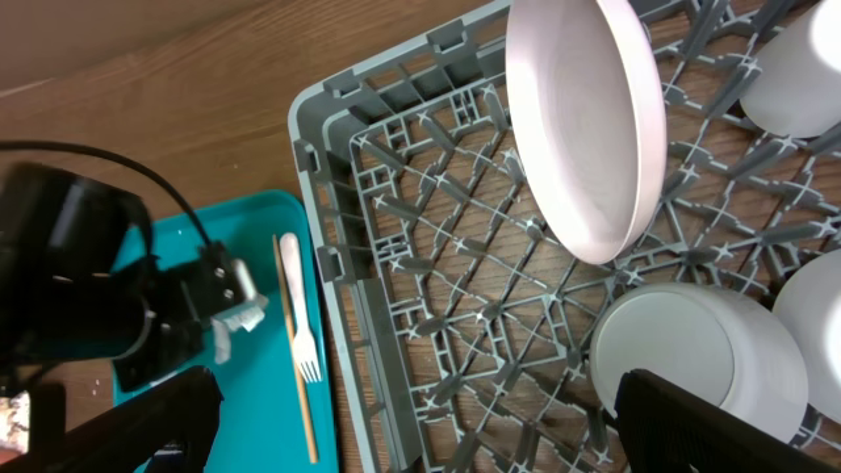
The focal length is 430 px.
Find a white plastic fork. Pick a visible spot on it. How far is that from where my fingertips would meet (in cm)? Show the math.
Where the fingertips would meet: pixel (415, 391), depth ≈ 9.5 cm
White plastic fork: pixel (305, 354), depth ≈ 43.8 cm
Forward = object depth - fingertip depth = 43.8 - 9.5 = 34.3 cm
Right of the fingertips ≈ -11.4 cm
Down from the fingertips ≈ 8.8 cm
Total distance = sqrt(forward^2 + right^2 + down^2) = sqrt(34.3^2 + (-11.4)^2 + 8.8^2) = 37.2 cm
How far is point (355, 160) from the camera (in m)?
0.429
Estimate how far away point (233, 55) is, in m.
0.530
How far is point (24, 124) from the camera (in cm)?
66.1
